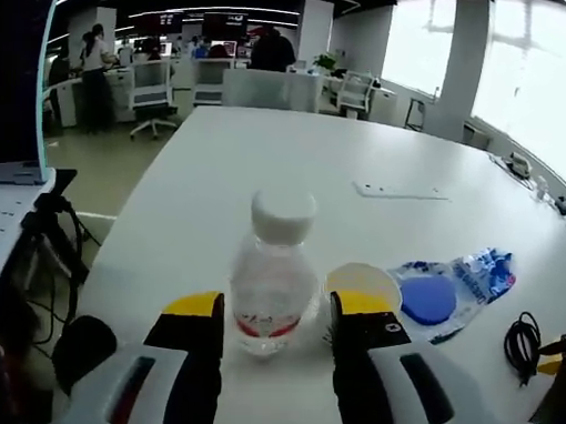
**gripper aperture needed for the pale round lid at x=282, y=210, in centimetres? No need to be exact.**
I'd estimate 3 centimetres.

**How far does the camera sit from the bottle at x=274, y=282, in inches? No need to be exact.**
Around 5 inches.

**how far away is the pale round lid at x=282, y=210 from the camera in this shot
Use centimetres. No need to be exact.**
10 centimetres or so.

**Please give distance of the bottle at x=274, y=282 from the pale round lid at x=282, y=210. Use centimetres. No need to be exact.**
~4 centimetres

